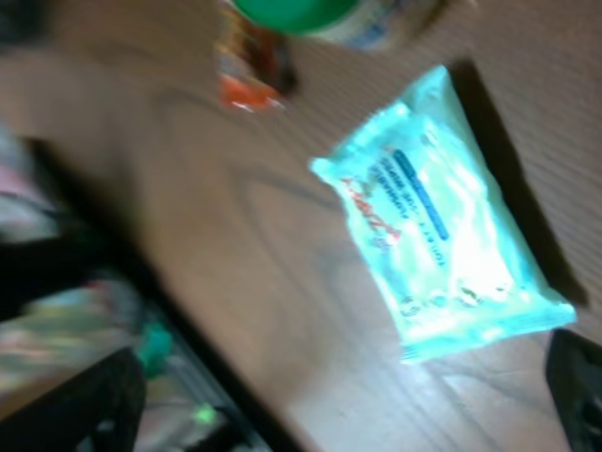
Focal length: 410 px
Does nudging the packet at (469,295) on its right side, as the camera sees it, move it closer or farther, relative to the green plastic lid?
=> closer
Which direction, left or right as seen by the camera, moves the bottle at (360,24) horizontally farther from the packet at (469,295)?
=> left
